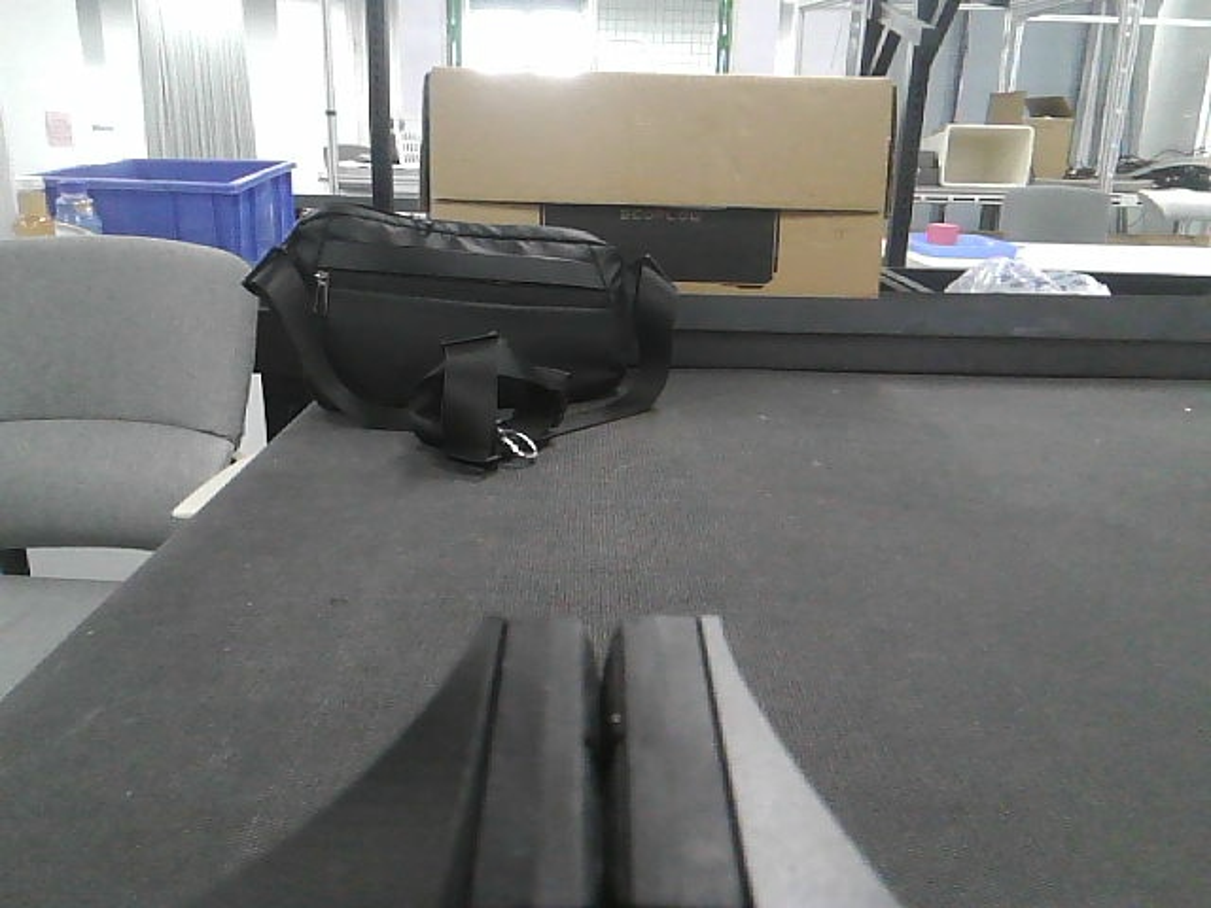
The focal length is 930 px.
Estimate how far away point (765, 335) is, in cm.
92.7
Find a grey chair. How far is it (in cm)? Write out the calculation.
Location: (114, 379)
Edges: (128, 239), (128, 547)
Size in pixels = 547 - 239 = 308 px
Real size ≈ 38.5 cm
Distance from the camera = focal length * real size / size in pixels = 930 * 38.5 / 308 = 116.2 cm
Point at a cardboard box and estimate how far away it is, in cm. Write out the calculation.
Location: (661, 174)
Edges: (424, 178), (887, 189)
Size in pixels = sqrt((887 - 424)^2 + (189 - 178)^2) = 463 px
Real size ≈ 45.3 cm
Distance from the camera = focal length * real size / size in pixels = 930 * 45.3 / 463 = 91.0 cm
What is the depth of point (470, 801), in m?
0.076
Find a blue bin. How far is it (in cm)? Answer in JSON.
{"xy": [176, 199], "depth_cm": 139.9}
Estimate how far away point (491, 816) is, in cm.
7.5
